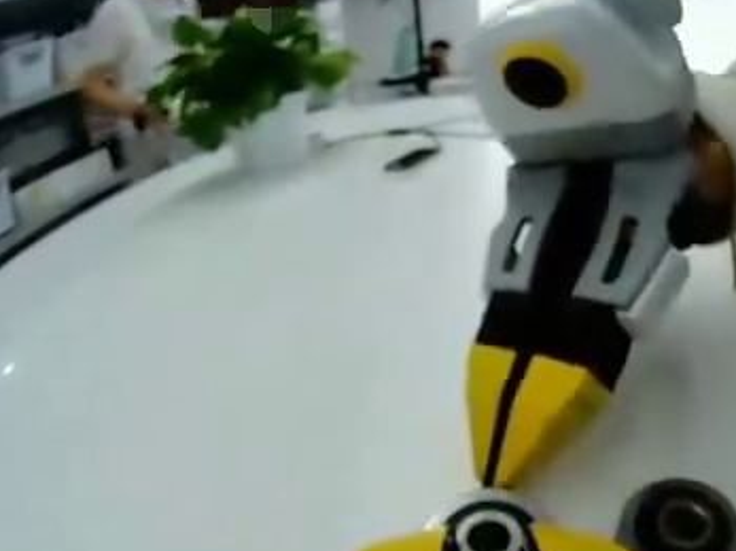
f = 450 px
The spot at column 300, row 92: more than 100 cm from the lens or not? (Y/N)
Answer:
N
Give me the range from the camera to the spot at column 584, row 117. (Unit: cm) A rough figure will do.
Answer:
~14 cm
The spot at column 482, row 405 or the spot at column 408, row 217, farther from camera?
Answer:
The spot at column 408, row 217
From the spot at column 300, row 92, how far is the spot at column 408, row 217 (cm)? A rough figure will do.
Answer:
~43 cm
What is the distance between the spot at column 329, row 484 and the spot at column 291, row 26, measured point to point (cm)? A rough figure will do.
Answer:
~72 cm
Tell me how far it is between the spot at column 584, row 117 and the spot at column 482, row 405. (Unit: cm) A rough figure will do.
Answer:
~11 cm
